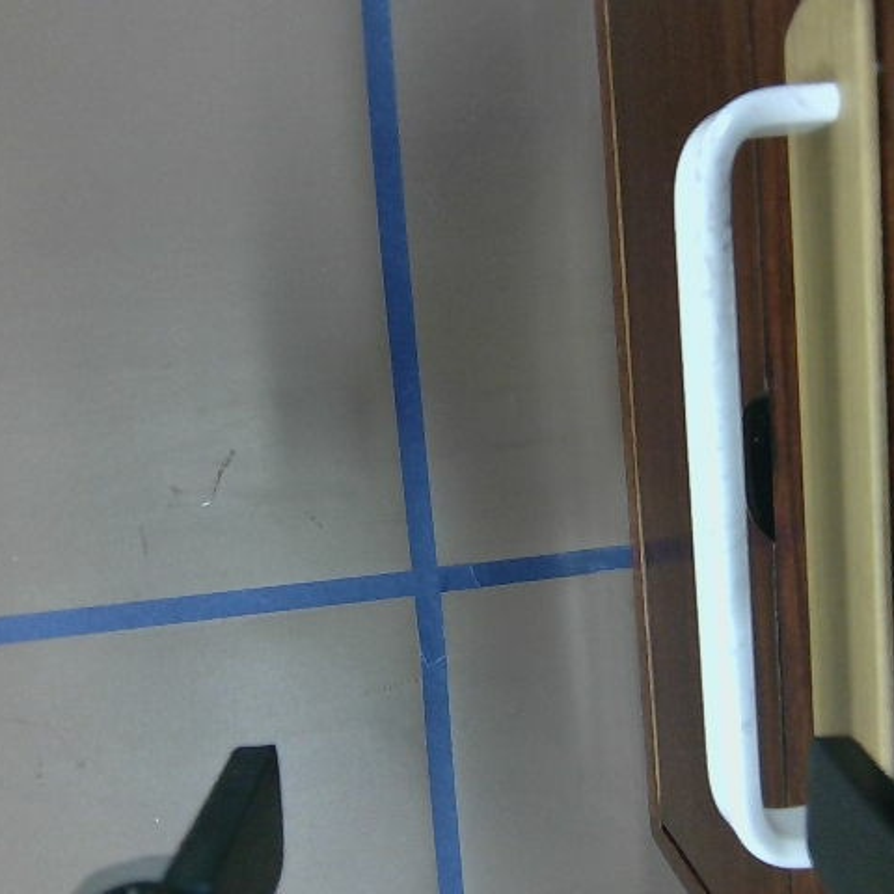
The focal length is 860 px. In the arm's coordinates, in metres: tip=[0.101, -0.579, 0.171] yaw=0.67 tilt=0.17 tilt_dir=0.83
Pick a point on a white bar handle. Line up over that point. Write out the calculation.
White bar handle: pixel (770, 833)
Where the gripper would land: (429, 563)
Gap right in the picture ≈ 0.056 m
Gap up in the picture ≈ -0.029 m
Picture right, in the arm's axes = (cos(yaw), sin(yaw)) = (cos(0.67), sin(0.67)) = (0.784, 0.621)
Picture up, in the arm's axes = (-sin(yaw), cos(yaw)) = (-0.621, 0.784)
Move = gap right × picture right + gap up × picture up = 0.056 × (0.784, 0.621) + (-0.029) × (-0.621, 0.784) = (0.062, 0.012) m
Goal = tip + move = (0.101, -0.579) + (0.062, 0.012) = (0.163, -0.567) m
Length of the move = √(0.062² + 0.012²) = 0.063 m
Lined up before moving (within 0.02 m)? 0.063 ≥ 0.02, so no
